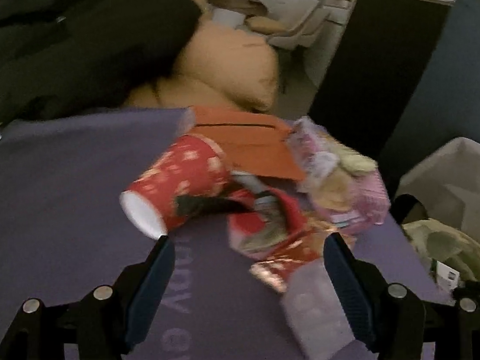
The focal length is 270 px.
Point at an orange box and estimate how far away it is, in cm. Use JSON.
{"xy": [246, 145], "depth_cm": 29.0}
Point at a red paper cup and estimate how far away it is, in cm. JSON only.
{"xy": [173, 193], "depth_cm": 20.0}
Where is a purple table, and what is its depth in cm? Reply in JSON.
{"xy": [56, 244], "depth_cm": 18.1}
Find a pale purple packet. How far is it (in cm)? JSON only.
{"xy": [316, 318], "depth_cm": 17.8}
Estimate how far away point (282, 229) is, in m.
0.219
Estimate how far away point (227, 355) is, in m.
0.154
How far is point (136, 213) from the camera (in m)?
0.209
